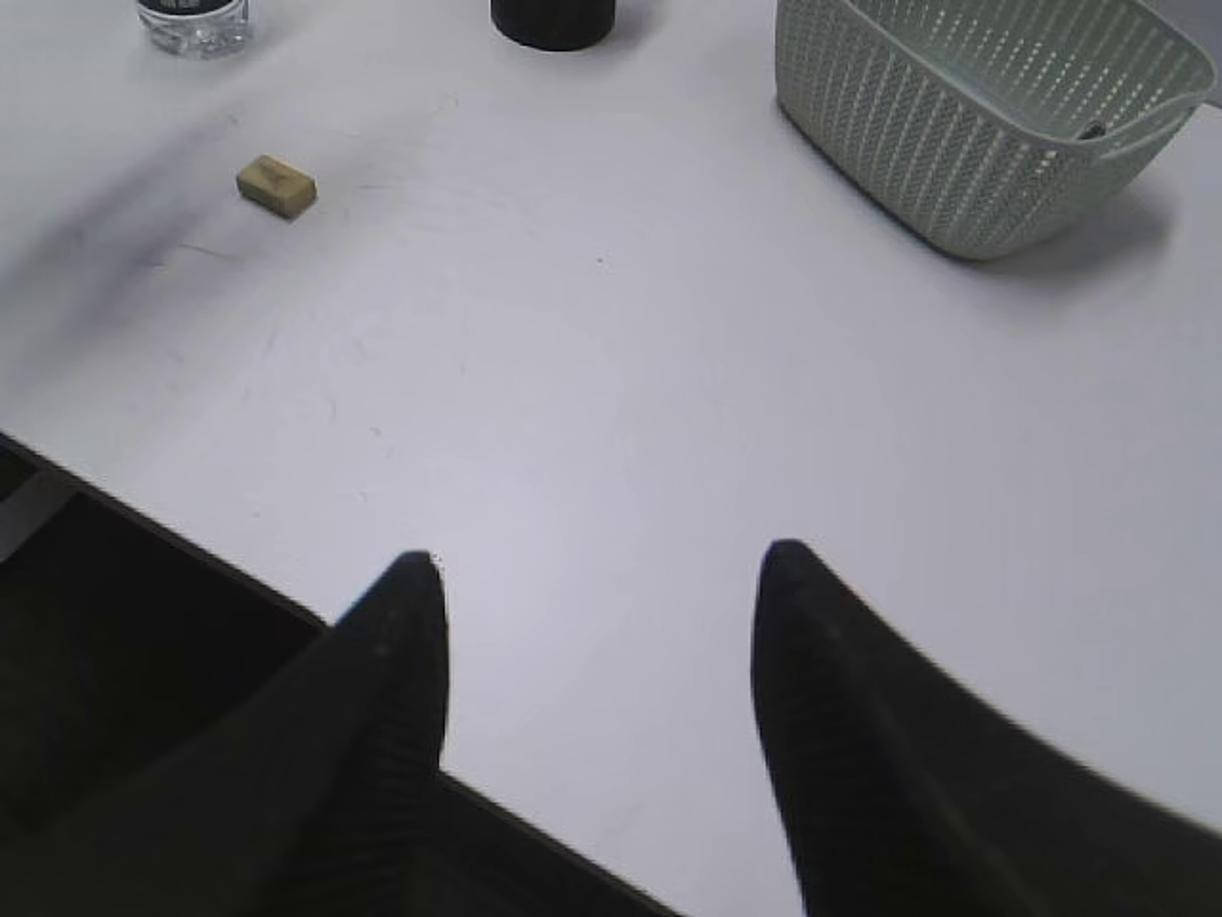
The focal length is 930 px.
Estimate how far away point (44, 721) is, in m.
1.020
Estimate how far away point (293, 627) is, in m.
0.384
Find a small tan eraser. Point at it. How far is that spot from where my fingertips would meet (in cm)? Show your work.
Where the fingertips would meet: pixel (606, 620), depth ≈ 12.1 cm
Small tan eraser: pixel (270, 182), depth ≈ 46.3 cm
Ahead = object depth - fingertip depth = 46.3 - 12.1 = 34.2 cm
Right of the fingertips ≈ -16.8 cm
Down from the fingertips ≈ -14.4 cm
Distance = sqrt(ahead^2 + right^2 + down^2) = sqrt(34.2^2 + (-16.8)^2 + (-14.4)^2) = 40.7 cm
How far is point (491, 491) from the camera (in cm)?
38.7
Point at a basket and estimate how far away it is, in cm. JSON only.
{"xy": [990, 119], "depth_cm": 42.2}
